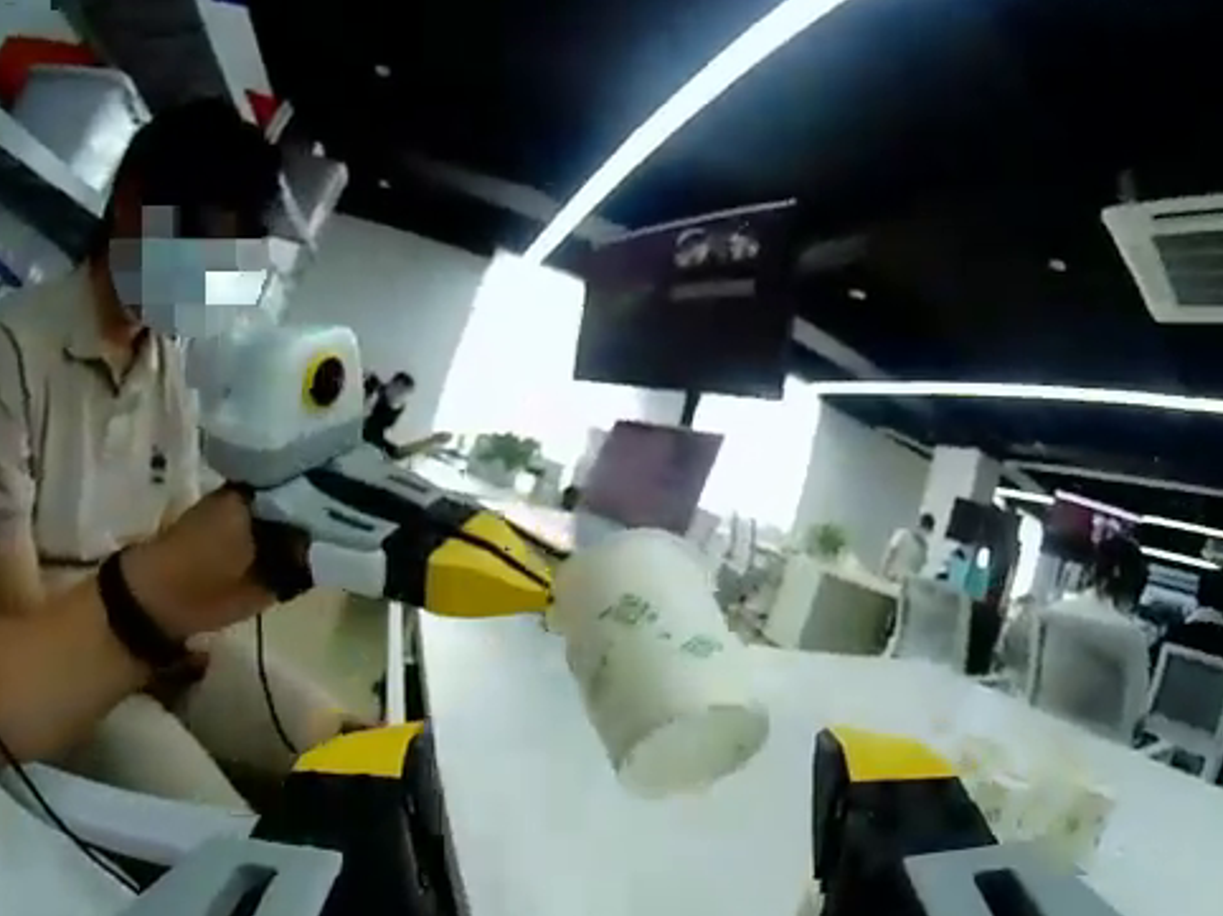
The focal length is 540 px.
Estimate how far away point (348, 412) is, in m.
0.23
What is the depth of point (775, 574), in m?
4.67
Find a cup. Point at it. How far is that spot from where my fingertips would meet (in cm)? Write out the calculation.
Where the fingertips would meet: pixel (661, 711), depth: about 12.8 cm
Cup: pixel (650, 648), depth: about 16.0 cm
Ahead = object depth - fingertip depth = 16.0 - 12.8 = 3.2 cm
Right of the fingertips: about -0.1 cm
Down from the fingertips: about -0.8 cm
Distance = sqrt(ahead^2 + right^2 + down^2) = sqrt(3.2^2 + (-0.1)^2 + (-0.8)^2) = 3.3 cm
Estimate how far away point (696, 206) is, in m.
3.26
